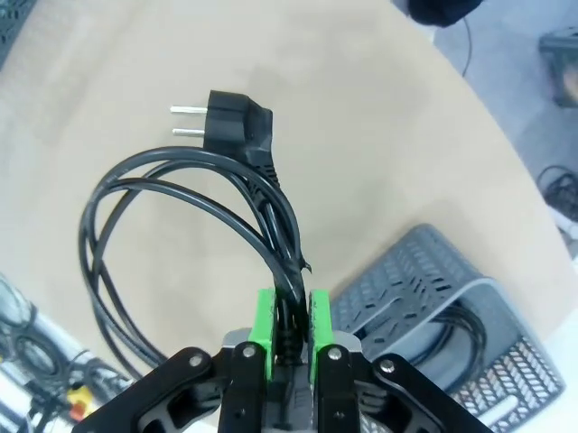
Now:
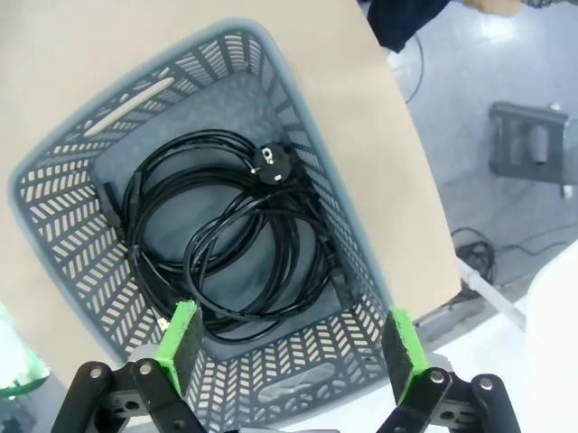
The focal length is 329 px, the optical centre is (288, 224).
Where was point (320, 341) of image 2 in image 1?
[500, 379]
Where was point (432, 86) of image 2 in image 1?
[482, 43]
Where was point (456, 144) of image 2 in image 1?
[521, 92]
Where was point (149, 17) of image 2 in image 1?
[310, 202]
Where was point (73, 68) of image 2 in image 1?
[245, 265]
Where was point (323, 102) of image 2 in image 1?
[486, 225]
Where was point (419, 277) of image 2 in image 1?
[557, 306]
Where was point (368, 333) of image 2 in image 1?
[534, 367]
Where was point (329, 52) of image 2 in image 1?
[483, 182]
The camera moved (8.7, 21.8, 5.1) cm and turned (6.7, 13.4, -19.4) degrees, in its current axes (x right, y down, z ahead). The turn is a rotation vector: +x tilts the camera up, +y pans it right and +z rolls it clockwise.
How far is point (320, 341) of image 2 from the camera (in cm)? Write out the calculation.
In image 1: (500, 379)
Lens distortion: too large to triangulate
Estimated depth ≈ 33.7 cm
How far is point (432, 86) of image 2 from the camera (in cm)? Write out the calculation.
In image 1: (482, 43)
Lens distortion: too large to triangulate
Estimated depth ≈ 110.9 cm
